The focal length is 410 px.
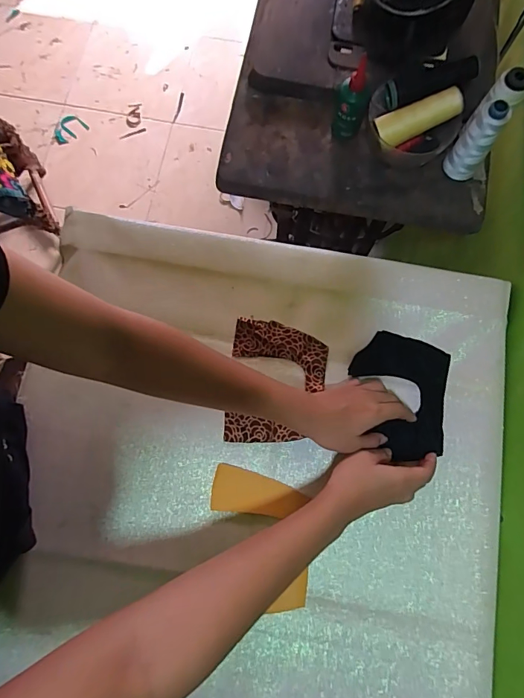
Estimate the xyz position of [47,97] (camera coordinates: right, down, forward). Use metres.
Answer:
(-0.786, -0.919, 1.517)

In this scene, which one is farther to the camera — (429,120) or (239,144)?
(239,144)

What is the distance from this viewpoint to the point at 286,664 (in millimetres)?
454

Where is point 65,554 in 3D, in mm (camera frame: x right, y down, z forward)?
(-225, 235, 476)

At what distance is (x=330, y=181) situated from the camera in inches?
24.06

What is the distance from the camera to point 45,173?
1.454 meters

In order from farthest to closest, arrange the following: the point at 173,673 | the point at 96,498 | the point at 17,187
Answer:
the point at 17,187, the point at 96,498, the point at 173,673

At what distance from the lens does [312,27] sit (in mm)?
642

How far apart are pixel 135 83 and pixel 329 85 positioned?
1.248 meters

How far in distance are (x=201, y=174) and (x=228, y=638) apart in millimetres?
1447

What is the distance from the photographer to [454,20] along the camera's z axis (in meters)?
0.569

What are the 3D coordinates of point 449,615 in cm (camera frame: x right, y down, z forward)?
(21.0, 29.8, 46.3)

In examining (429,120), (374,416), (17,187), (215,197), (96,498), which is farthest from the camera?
(215,197)

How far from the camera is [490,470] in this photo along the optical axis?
1.668 ft

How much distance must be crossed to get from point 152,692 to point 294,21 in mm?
835

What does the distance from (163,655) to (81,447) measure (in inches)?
11.20

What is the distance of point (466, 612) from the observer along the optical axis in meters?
0.464

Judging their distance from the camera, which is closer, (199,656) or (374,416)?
(199,656)

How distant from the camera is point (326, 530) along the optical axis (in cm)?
38.4

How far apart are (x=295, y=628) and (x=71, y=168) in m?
1.577

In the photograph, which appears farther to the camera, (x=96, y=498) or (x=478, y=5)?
(x=478, y=5)

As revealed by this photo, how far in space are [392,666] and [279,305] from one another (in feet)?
1.427

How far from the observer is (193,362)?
0.379 m
